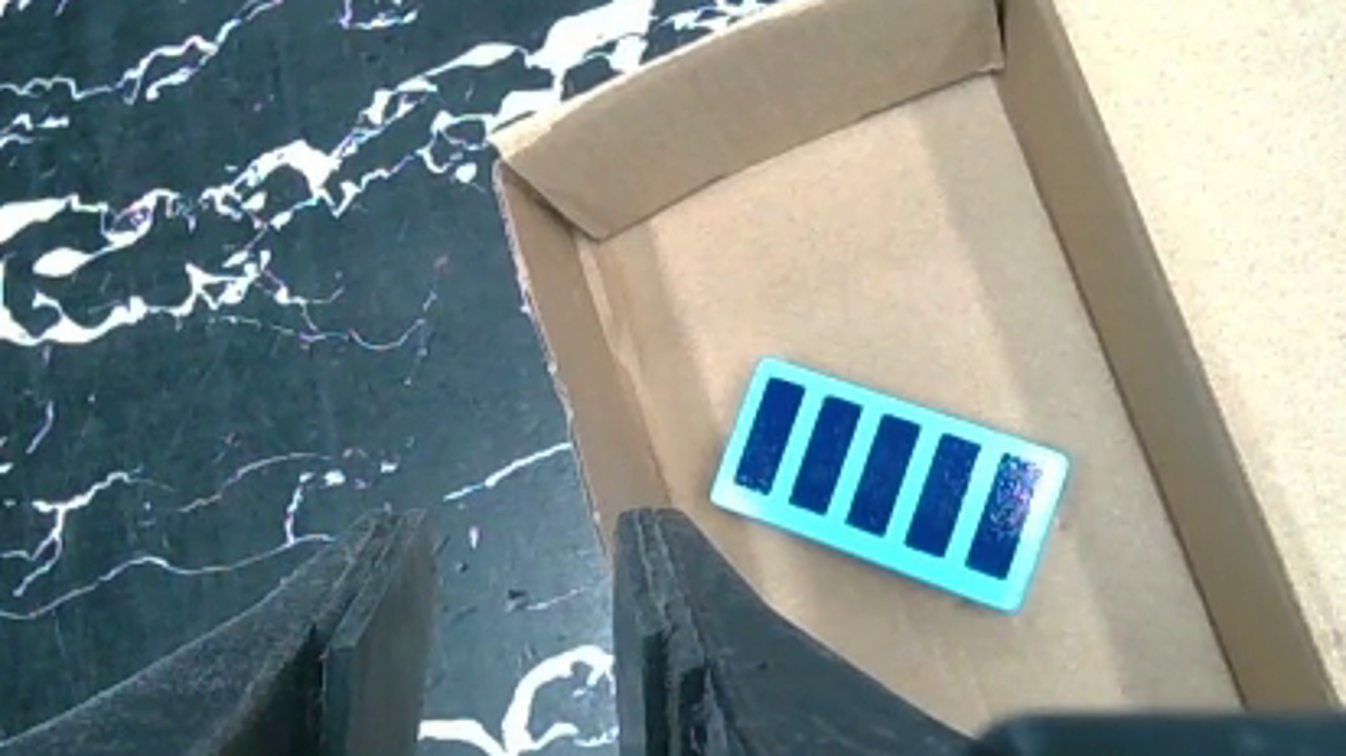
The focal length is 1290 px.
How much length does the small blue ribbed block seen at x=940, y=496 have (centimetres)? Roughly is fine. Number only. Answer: 6
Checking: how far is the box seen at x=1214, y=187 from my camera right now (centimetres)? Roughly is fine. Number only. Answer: 18
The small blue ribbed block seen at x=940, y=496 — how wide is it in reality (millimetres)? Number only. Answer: 28
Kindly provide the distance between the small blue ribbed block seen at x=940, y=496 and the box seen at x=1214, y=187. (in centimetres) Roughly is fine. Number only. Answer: 7
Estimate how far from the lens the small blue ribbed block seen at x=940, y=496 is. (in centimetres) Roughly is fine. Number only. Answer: 22
